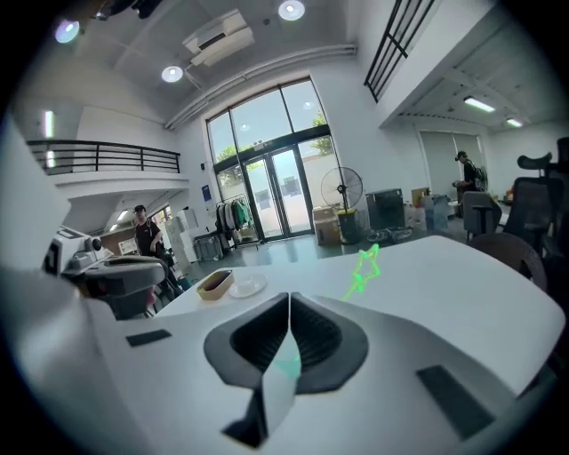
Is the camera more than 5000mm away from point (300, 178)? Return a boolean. false
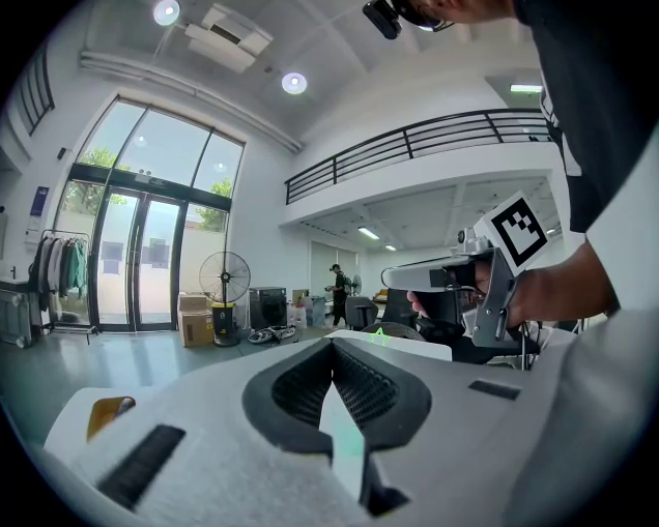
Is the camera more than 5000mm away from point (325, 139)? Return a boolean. false
